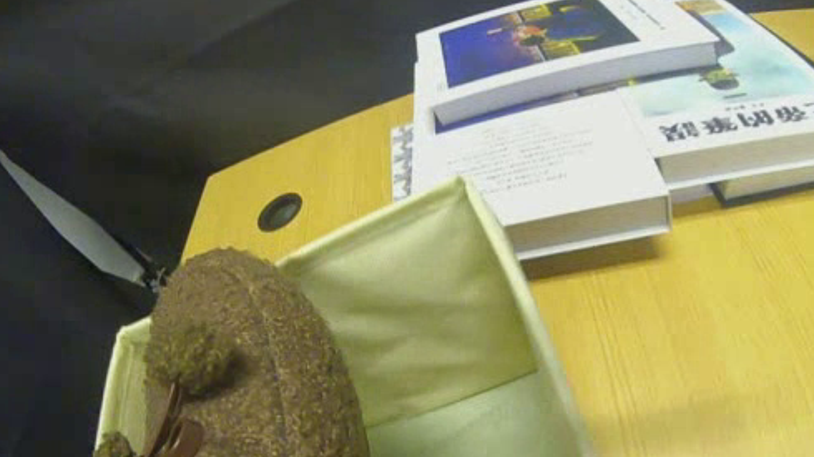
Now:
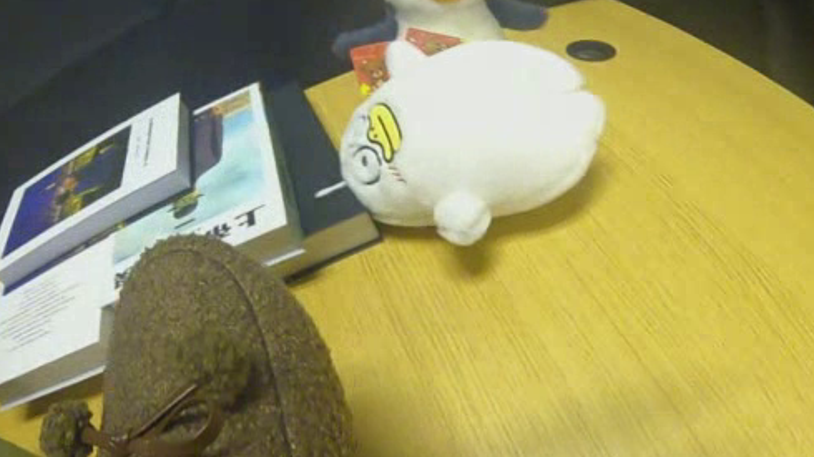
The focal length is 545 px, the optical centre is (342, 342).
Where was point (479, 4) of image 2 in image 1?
out of view
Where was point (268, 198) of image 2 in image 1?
out of view
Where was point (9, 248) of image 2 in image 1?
[452, 81]
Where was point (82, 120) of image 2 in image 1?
out of view
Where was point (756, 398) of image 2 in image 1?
out of view
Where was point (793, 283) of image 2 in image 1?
out of view
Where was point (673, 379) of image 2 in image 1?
out of view
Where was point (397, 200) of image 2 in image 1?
out of view
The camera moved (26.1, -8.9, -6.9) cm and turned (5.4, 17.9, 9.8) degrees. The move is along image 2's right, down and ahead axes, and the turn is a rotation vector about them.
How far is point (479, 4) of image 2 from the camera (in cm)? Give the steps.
In image 1: out of view, so can't triangulate
Estimated depth: about 35.1 cm
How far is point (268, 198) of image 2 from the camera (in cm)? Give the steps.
In image 1: out of view, so can't triangulate
Estimated depth: about 38.7 cm
